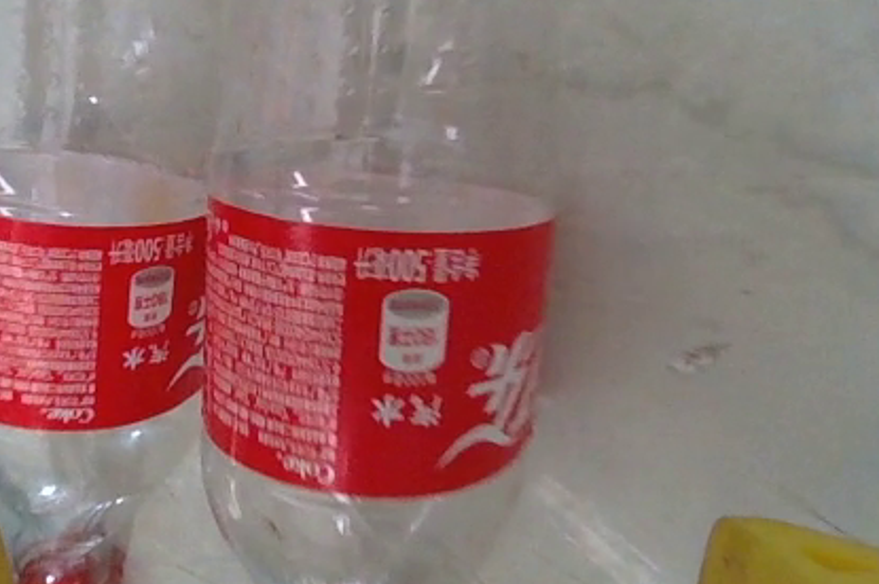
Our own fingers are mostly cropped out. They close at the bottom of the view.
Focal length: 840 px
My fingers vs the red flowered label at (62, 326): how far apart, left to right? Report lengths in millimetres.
For the red flowered label at (62, 326): 57 mm left.
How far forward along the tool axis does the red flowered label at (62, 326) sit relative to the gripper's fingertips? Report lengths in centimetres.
It's 7.2 cm.
